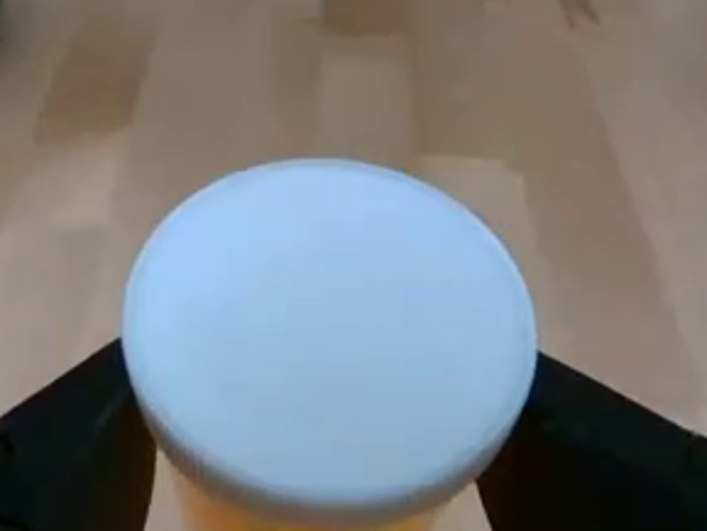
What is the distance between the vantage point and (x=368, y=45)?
43.8cm

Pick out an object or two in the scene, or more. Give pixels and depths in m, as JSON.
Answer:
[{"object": "white cap", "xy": [329, 331], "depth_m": 0.085}]

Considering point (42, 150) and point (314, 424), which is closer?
point (314, 424)

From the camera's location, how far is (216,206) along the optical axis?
0.306 ft

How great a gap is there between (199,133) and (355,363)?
0.31 meters

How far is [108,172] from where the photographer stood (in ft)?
1.16

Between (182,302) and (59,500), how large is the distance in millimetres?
28

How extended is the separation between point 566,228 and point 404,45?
0.475ft

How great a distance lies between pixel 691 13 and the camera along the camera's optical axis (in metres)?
0.49

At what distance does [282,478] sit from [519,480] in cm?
2.9

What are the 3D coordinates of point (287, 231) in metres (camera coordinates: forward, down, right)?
(0.092, -0.004, -0.008)

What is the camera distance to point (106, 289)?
0.31 m

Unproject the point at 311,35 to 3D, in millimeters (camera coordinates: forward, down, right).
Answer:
(439, -128, -24)

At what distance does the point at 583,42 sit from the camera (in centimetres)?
45.8

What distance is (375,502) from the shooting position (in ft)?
0.25

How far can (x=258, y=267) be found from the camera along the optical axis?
8.9 centimetres

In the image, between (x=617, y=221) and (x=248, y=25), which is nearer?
(x=617, y=221)

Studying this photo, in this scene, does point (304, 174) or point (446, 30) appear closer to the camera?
point (304, 174)
